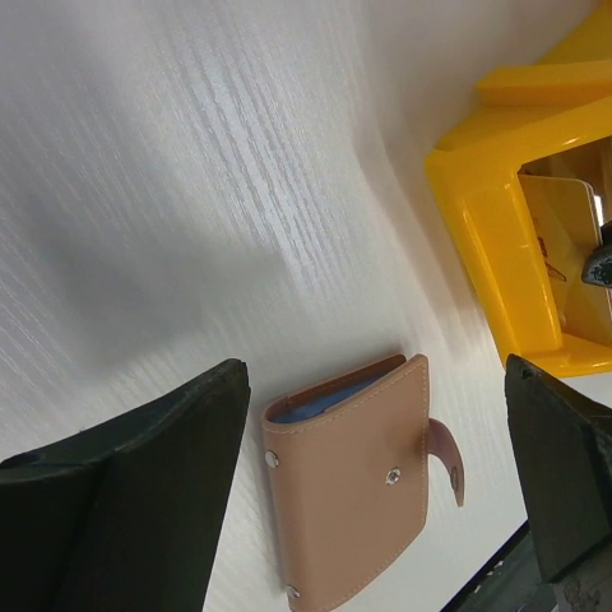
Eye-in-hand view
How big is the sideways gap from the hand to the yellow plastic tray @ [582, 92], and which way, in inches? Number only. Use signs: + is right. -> 2.7
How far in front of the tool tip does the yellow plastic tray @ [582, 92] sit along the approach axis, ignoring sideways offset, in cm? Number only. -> 8.0
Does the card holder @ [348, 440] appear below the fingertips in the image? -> yes
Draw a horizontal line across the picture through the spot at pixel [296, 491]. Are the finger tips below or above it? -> above
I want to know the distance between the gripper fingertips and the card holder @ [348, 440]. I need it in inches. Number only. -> 2.3
